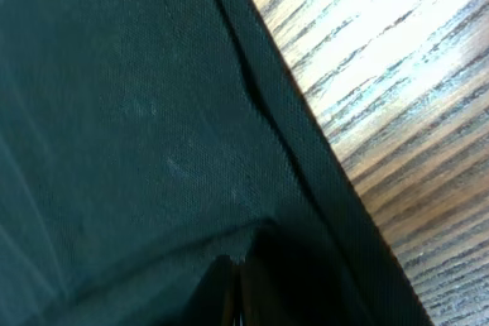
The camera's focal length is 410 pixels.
Question: What's the fingertip-to-target distance if the target is the black fabric at (81,142)?
Answer: Looks like 3.3 inches.

